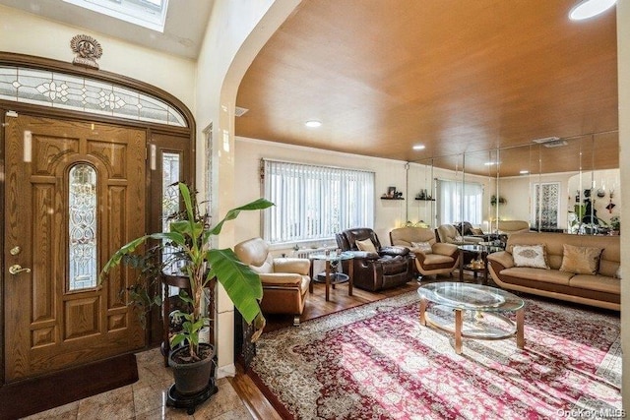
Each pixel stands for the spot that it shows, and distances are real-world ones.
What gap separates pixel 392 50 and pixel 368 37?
23cm

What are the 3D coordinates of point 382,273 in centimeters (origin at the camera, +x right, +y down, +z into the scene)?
(107, 101, 451)

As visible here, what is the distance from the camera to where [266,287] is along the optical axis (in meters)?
3.22

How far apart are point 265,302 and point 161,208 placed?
150 centimetres

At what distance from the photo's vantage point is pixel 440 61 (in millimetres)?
2047

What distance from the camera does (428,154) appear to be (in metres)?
5.80

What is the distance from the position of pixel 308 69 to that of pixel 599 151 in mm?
5505

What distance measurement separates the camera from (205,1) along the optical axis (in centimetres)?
223

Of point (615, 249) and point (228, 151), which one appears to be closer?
point (228, 151)

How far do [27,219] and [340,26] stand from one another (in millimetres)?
2721

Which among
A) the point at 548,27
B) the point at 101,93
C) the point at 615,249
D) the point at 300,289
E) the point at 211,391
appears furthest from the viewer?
the point at 615,249

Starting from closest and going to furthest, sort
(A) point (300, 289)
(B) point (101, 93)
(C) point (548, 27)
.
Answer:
(C) point (548, 27), (B) point (101, 93), (A) point (300, 289)

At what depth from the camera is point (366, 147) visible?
16.5 ft

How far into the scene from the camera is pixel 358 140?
4496 mm

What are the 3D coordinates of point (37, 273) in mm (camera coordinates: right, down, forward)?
(-2210, 510, 2273)

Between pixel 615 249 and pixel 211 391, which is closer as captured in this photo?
pixel 211 391

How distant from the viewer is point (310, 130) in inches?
154

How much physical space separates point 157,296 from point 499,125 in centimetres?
426

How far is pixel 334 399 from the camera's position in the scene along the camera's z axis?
2025mm

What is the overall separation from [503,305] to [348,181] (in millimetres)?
3453

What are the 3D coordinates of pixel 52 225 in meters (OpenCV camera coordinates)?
(-2.14, 0.13, 2.32)

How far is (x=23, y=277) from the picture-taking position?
222cm

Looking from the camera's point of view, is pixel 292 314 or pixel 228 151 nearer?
pixel 228 151
